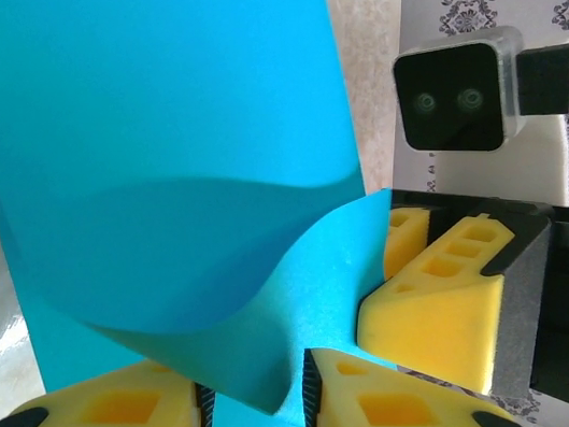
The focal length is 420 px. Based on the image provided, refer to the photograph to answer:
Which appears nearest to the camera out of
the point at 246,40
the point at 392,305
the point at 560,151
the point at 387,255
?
the point at 246,40

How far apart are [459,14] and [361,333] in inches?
23.52

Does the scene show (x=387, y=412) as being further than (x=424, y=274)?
No

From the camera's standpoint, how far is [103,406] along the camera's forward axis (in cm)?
6.7

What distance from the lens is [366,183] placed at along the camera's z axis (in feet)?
1.605

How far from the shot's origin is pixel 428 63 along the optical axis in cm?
16.6

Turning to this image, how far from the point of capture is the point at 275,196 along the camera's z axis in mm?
101

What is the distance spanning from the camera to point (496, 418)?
63 mm

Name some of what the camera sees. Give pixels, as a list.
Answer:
- paper (156,90)

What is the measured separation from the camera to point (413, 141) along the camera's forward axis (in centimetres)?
18.5

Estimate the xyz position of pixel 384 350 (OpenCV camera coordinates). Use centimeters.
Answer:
(2.8, 3.9, 12.2)

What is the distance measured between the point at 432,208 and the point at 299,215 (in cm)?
8.9

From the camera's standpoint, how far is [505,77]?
15.2cm

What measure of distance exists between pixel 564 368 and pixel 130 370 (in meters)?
0.152

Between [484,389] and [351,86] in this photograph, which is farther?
[351,86]

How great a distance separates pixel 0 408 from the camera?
5.06 inches

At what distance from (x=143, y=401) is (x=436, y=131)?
152 millimetres

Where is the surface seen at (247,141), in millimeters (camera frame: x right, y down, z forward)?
(-8, -16, 95)
